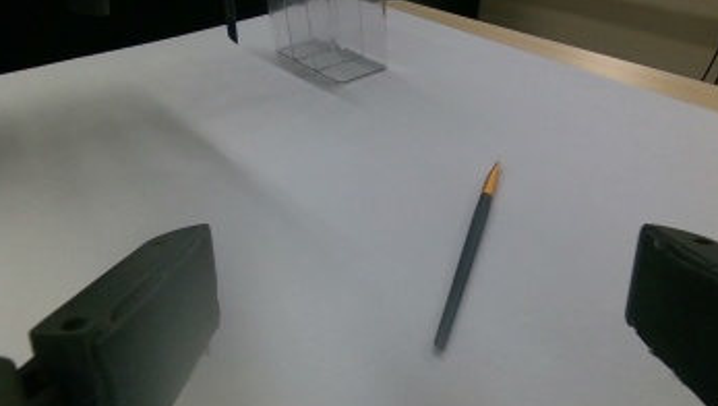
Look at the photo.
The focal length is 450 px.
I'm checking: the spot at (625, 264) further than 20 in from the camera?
No.
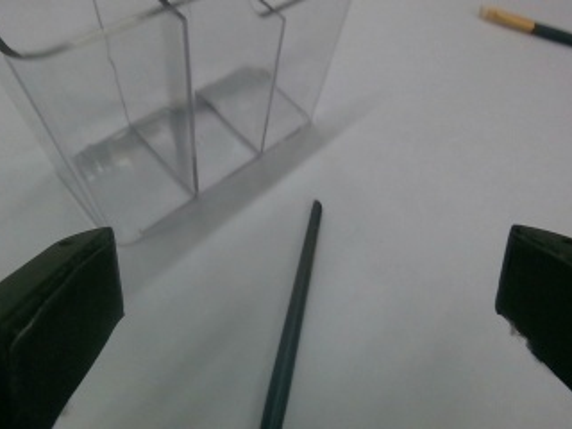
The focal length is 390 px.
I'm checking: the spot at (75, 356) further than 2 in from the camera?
Yes.
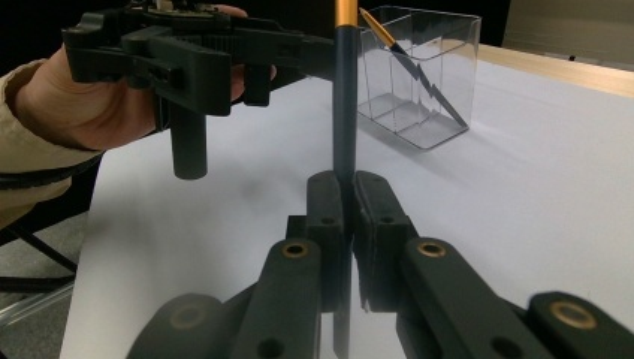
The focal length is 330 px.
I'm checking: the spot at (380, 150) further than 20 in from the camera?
No.
